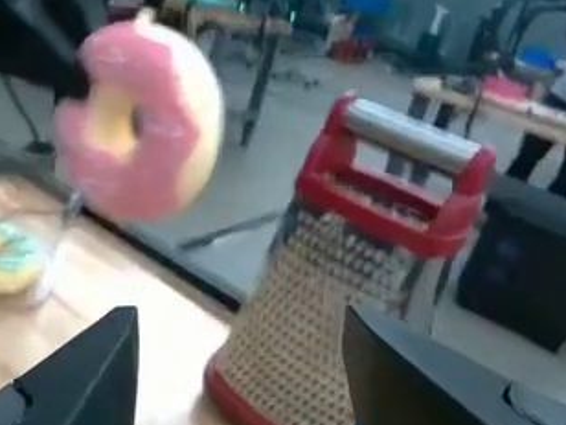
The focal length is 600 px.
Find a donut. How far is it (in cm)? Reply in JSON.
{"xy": [144, 116], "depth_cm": 24.2}
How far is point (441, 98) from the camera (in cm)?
293.6
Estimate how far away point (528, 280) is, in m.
2.661
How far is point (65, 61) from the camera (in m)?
0.260
